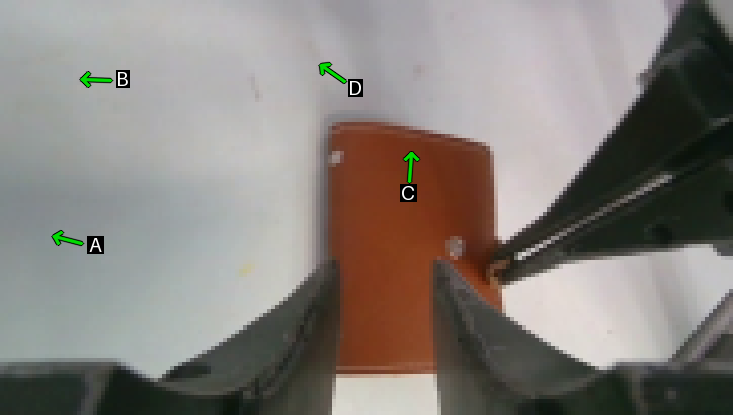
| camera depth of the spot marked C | 0.222 meters |
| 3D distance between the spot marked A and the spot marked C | 0.134 meters |
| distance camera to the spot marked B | 0.170 meters |
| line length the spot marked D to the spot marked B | 0.102 meters |
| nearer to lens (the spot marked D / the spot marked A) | The spot marked A |
